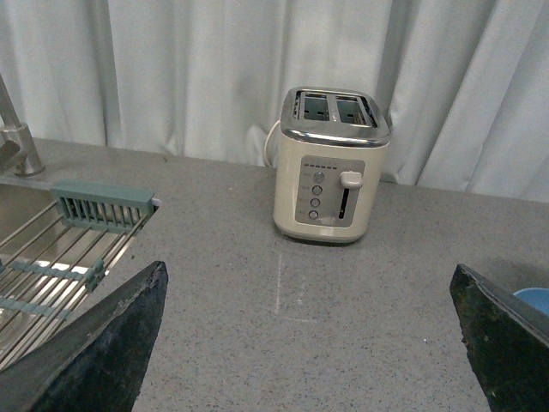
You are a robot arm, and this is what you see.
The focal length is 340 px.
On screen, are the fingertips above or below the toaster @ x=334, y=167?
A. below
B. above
A.

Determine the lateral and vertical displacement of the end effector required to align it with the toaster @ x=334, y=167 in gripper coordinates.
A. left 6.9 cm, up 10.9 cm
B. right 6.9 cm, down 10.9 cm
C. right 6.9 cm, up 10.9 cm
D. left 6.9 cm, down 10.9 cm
B.

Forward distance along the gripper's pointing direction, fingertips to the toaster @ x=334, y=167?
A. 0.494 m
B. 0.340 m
B.

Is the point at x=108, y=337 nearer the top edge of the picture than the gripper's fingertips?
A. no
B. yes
A.

